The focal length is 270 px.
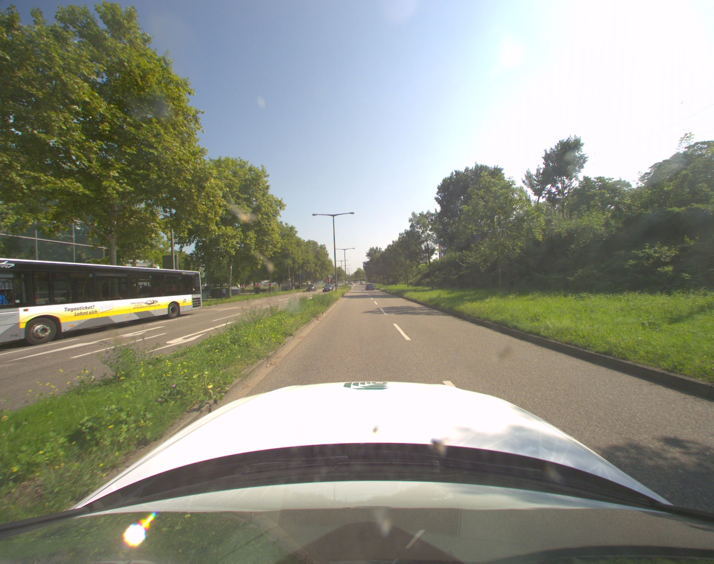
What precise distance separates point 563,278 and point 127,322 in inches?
836

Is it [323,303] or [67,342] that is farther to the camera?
[323,303]

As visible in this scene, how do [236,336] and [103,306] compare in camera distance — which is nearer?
[236,336]

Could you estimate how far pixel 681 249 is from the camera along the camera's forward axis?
34.3 ft

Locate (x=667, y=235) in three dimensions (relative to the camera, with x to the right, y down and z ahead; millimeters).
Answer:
(13879, -2014, 12125)

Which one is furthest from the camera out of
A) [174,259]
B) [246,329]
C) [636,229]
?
[174,259]

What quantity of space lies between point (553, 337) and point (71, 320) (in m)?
14.9

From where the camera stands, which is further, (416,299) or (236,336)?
(416,299)

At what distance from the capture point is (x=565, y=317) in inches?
306

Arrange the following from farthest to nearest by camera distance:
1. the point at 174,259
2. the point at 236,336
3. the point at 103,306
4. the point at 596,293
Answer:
the point at 174,259, the point at 596,293, the point at 103,306, the point at 236,336

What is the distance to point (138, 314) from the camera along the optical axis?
1227cm

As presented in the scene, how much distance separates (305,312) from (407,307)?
7922mm

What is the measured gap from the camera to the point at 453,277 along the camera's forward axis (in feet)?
93.3

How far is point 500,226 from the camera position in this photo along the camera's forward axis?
48.0 ft

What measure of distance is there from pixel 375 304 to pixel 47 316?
15.3m

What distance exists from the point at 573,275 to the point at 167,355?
693 inches

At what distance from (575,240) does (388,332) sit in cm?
1490

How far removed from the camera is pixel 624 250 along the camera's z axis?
44.0 ft

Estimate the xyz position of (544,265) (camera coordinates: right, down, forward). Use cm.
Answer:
(1166, -98, 1708)

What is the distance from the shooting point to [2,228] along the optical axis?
10.8 m

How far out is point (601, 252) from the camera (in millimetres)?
14029

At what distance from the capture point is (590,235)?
49.5ft

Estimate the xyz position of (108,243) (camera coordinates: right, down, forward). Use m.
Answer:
(-17.29, -2.52, 18.24)
